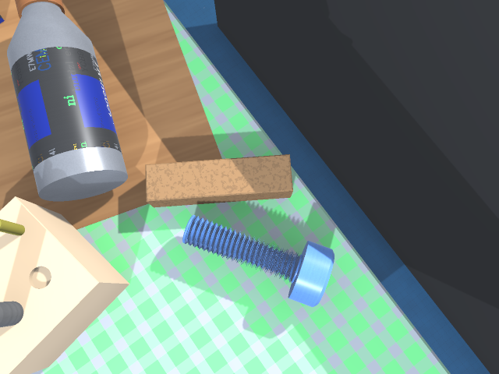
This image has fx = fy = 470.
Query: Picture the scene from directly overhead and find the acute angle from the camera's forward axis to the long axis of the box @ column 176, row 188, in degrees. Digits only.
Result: 88
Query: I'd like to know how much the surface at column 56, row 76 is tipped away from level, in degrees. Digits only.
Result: 15
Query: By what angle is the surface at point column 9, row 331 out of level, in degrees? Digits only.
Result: 0
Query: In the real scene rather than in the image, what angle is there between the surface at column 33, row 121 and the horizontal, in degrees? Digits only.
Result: 31
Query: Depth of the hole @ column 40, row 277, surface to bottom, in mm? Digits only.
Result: 4
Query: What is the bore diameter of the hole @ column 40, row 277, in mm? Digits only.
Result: 12
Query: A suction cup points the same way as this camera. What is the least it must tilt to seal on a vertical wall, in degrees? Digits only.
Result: 78
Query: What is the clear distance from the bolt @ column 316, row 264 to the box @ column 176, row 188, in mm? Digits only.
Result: 10
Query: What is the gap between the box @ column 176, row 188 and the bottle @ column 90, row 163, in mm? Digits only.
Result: 12
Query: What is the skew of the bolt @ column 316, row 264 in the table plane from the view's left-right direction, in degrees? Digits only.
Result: 20
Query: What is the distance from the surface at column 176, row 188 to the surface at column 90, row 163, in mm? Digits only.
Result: 55
